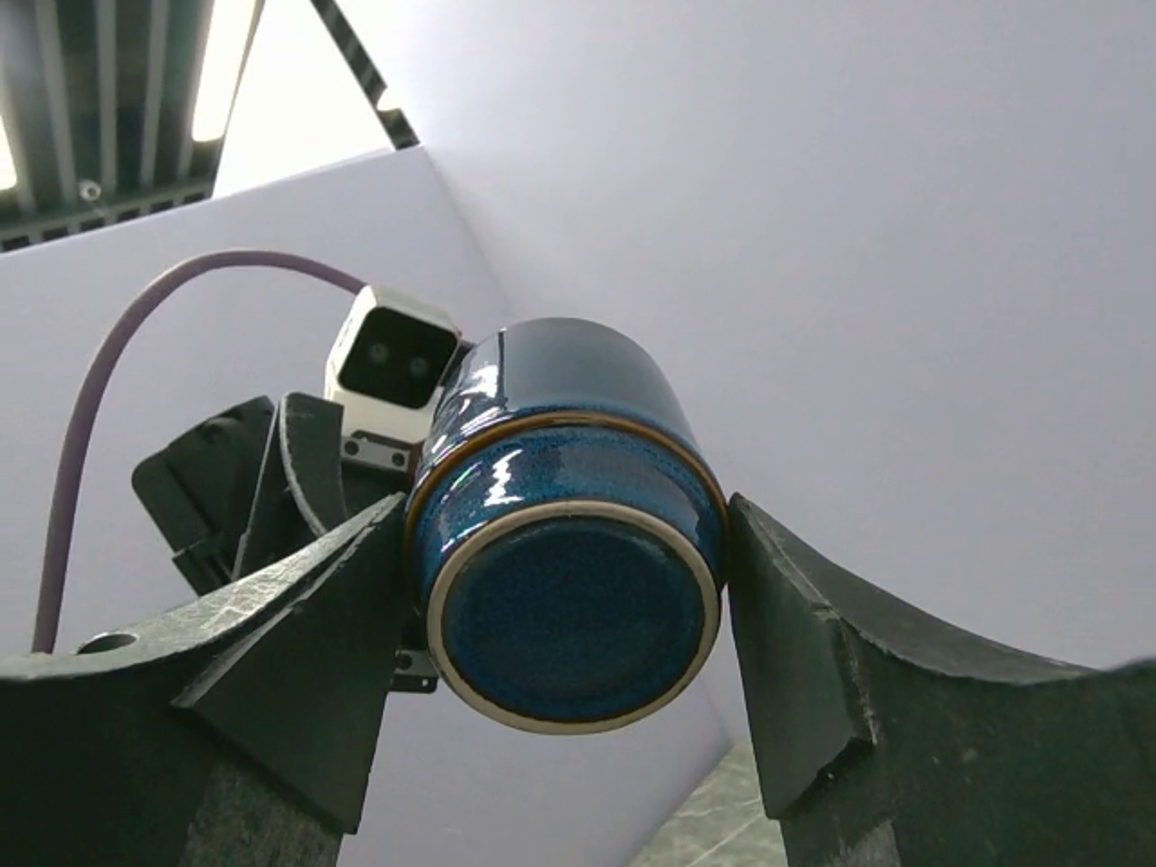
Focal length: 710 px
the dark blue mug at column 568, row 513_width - 59 mm
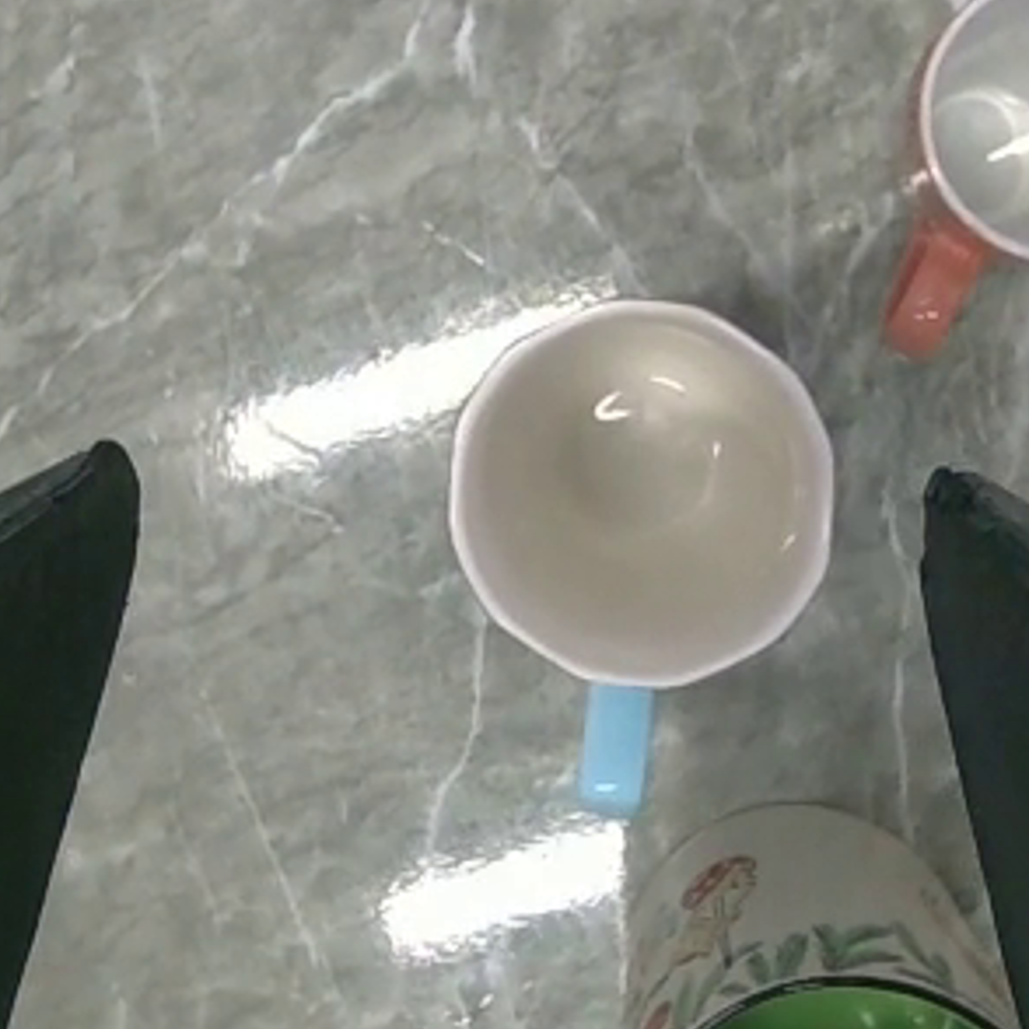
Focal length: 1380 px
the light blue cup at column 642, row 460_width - 80 mm
